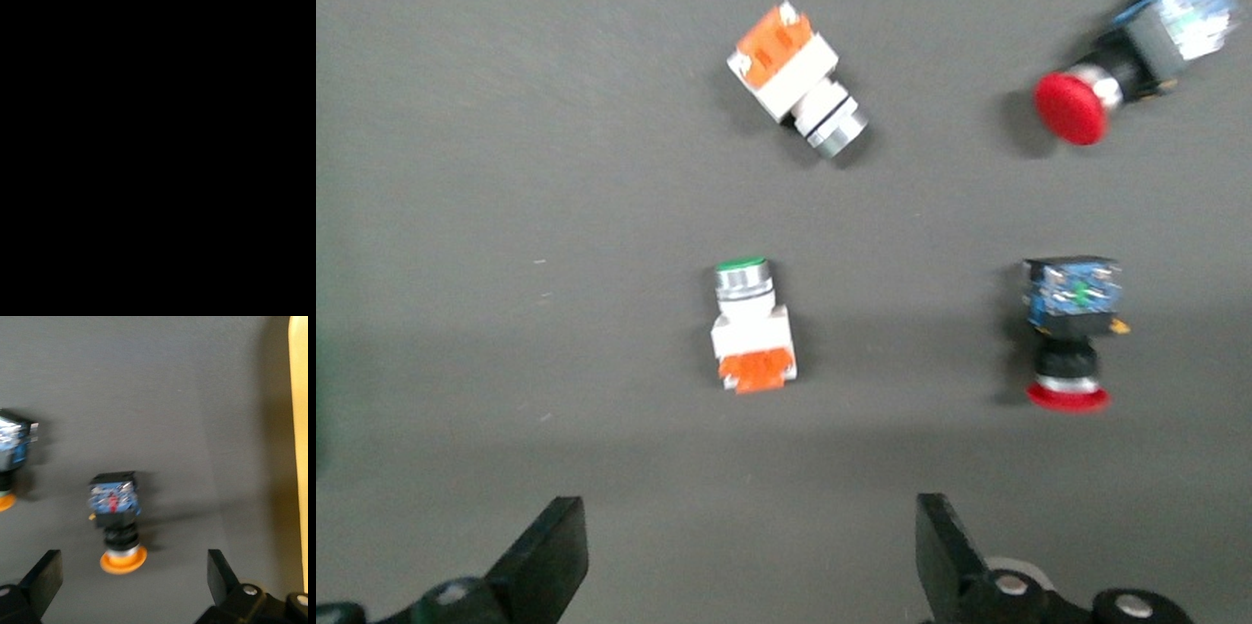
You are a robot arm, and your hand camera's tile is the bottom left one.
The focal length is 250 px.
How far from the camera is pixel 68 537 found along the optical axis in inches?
9.13

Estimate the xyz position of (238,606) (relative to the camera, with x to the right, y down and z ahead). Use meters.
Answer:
(0.032, 0.052, 0.094)

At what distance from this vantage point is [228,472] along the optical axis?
20.9 centimetres

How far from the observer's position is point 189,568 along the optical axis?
0.24 meters

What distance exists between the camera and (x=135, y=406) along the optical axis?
19.5 cm

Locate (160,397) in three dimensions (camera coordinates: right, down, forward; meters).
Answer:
(0.005, -0.056, 0.193)

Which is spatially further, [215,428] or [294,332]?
[215,428]

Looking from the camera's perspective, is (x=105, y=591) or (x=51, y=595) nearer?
(x=51, y=595)

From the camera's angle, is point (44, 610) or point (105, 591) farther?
point (105, 591)

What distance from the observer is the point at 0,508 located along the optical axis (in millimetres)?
198

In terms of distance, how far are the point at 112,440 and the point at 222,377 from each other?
0.10m

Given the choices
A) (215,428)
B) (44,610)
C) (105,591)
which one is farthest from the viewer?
(105,591)

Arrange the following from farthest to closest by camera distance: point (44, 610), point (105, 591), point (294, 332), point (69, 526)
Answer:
point (105, 591) → point (69, 526) → point (294, 332) → point (44, 610)

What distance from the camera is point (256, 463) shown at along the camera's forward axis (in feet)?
0.68

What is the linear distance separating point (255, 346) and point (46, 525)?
229 millimetres

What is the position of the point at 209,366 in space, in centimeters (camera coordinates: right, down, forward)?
(4.1, -7.7, 18.5)

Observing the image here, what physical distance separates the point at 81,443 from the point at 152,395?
0.07 m

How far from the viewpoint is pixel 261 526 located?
22.4 centimetres

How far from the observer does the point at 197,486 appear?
214mm

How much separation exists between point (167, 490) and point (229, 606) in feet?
0.42

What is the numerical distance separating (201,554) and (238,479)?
80 millimetres

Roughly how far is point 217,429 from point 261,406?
0.119 ft

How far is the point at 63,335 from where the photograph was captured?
180mm
